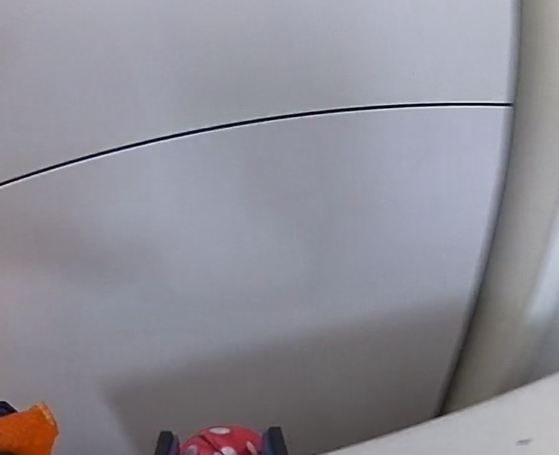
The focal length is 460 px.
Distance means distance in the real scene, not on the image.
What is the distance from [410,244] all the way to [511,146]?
0.11 m

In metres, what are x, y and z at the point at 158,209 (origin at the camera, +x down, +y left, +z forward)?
(-0.013, 0.077, 0.287)

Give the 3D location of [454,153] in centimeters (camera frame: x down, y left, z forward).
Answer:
(-5.8, -12.4, 30.7)

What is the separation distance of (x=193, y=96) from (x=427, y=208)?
0.18m

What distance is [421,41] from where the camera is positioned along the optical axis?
266 mm

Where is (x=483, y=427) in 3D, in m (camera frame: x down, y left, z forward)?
(0.105, -0.120, 0.223)

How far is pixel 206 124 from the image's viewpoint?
26.8 cm

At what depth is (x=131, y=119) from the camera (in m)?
0.26

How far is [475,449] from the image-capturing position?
213 mm

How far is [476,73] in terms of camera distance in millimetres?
285

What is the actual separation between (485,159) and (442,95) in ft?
0.21

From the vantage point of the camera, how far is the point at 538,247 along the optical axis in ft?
1.00

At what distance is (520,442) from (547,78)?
0.23 meters

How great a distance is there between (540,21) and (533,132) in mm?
78

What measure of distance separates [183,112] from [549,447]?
0.29 metres

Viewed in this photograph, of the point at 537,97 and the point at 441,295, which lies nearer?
the point at 537,97

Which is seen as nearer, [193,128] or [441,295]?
[193,128]

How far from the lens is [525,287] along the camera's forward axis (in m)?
0.32

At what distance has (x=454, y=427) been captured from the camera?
226 mm

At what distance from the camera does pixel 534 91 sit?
0.27m
